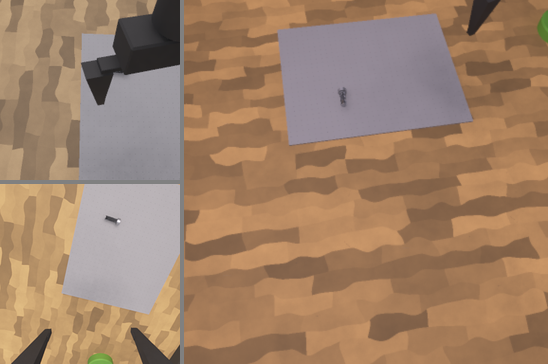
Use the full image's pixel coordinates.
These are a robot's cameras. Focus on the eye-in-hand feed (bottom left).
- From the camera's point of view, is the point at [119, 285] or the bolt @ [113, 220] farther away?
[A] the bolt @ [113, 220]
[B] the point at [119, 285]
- B
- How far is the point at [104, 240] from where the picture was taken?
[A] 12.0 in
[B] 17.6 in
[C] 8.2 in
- A
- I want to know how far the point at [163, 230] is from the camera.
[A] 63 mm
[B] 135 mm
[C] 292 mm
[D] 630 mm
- C
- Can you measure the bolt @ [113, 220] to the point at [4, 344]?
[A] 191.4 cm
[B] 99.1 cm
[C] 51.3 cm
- C
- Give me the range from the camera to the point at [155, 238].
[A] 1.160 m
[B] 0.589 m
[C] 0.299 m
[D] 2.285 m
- C
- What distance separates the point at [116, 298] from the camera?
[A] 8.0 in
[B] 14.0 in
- B
